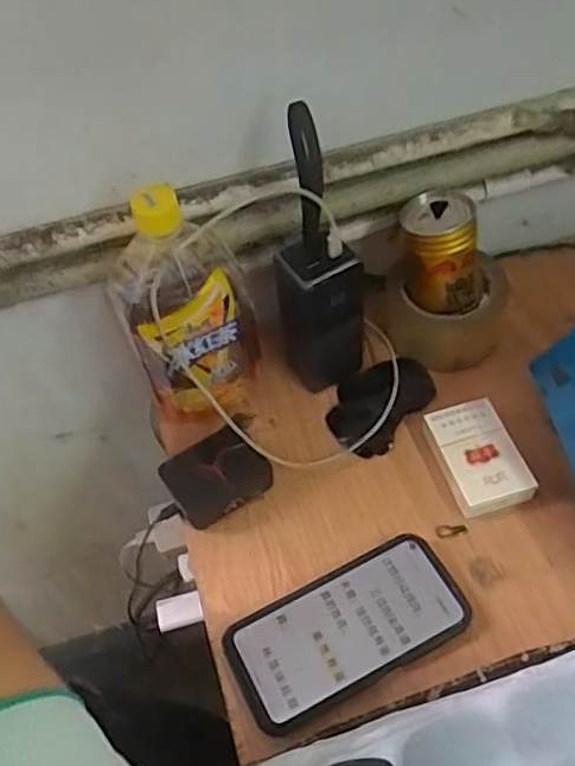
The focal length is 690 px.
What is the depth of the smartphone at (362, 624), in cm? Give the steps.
Edge pixels: (240, 691), (447, 570)
True size across the view: about 16.7 cm
Size in the image = sqrt((447 - 240)^2 + (691 - 570)^2) = 240 px
Depth = focal length * true size / size in the image = 690 * 16.7 / 240 = 48.0 cm
